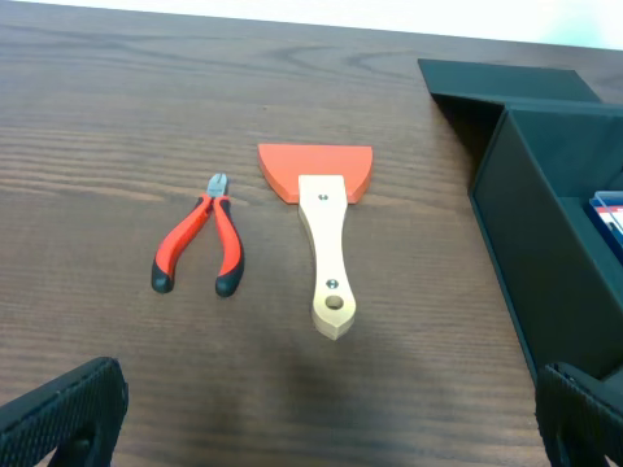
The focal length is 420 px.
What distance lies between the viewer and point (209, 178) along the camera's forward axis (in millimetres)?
335

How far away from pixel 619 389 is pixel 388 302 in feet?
0.411

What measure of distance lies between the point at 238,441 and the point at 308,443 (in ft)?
0.112

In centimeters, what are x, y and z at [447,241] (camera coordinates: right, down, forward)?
(9.9, 0.6, 30.1)

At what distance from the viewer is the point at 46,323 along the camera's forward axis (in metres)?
0.244

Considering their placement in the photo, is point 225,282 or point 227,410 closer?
point 227,410

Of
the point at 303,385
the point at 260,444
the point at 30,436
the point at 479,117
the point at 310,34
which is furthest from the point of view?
the point at 310,34

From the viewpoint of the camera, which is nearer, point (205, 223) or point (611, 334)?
point (611, 334)

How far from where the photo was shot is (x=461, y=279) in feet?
0.914

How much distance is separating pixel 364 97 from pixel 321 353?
288 millimetres

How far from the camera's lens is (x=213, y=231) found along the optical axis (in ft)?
0.971

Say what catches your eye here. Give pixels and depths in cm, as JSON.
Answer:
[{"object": "box wall", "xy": [525, 261], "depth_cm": 24.5}, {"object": "pliers", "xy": [230, 239], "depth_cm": 27.6}]

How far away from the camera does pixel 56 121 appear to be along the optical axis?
1.233 ft

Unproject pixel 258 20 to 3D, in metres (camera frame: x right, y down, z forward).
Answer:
(-0.068, -0.276, 0.548)

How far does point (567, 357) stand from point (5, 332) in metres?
0.299

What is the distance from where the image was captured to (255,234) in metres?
0.297

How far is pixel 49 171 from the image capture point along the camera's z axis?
0.331 metres

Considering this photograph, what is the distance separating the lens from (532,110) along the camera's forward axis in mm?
279
